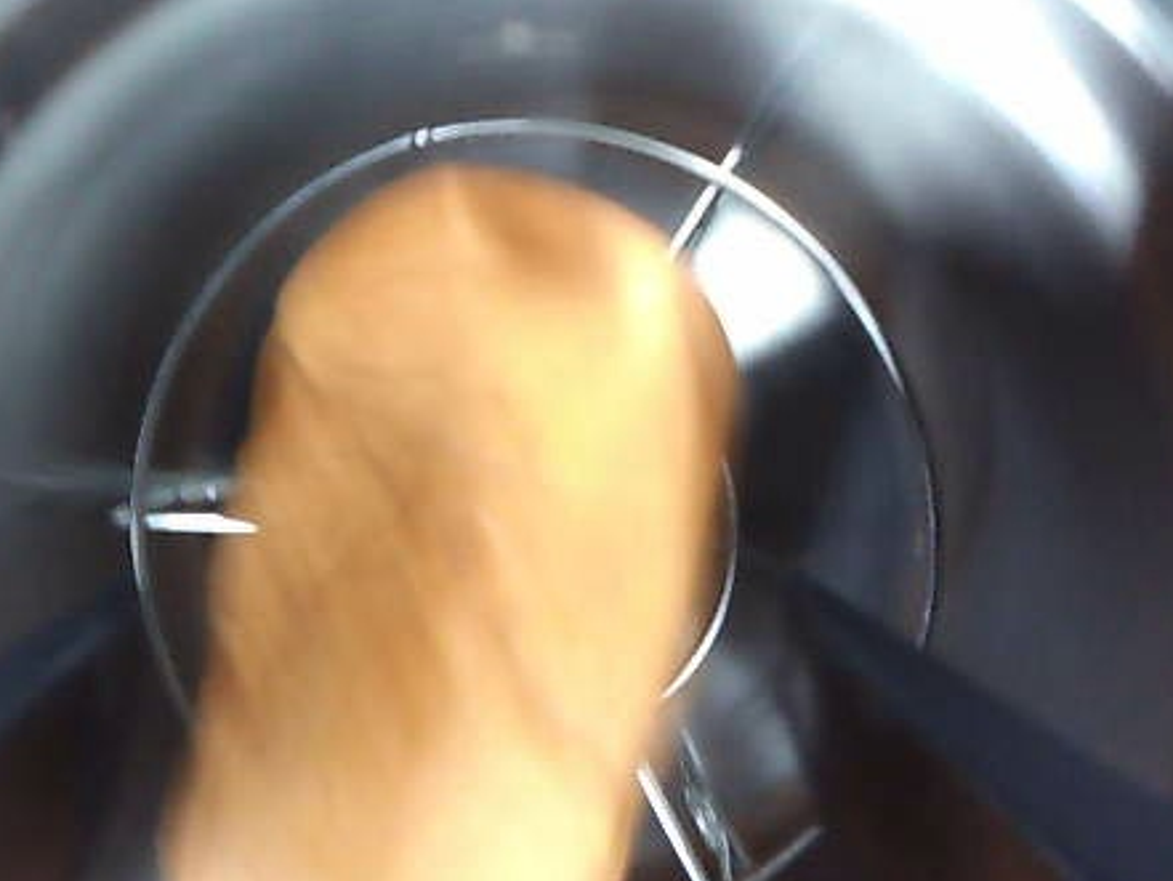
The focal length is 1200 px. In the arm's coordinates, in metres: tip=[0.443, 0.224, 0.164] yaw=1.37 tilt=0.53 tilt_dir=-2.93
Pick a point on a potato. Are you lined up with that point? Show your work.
Potato: pixel (464, 573)
Where the gripper would land: (467, 619)
Gap right in the image ≈ 0.002 m
Gap up in the image ≈ 0.005 m
Image right, in the arm's axes = (cos(yaw), sin(yaw)) = (cos(1.37), sin(1.37)) = (0.199, 0.980)
Image up, in the arm's axes = (-sin(yaw), cos(yaw)) = (-0.980, 0.199)
Move = gap right × image right + gap up × image up = 0.002 × (0.199, 0.980) + 0.005 × (-0.980, 0.199) = (-0.005, 0.003) m
Target = tip + move = (0.443, 0.224) + (-0.005, 0.003) = (0.438, 0.227) m
Distance to move = √((-0.005)² + 0.003²) = 0.006 m
Lined up (within 0.02 m)? 0.006 < 0.02, so yes
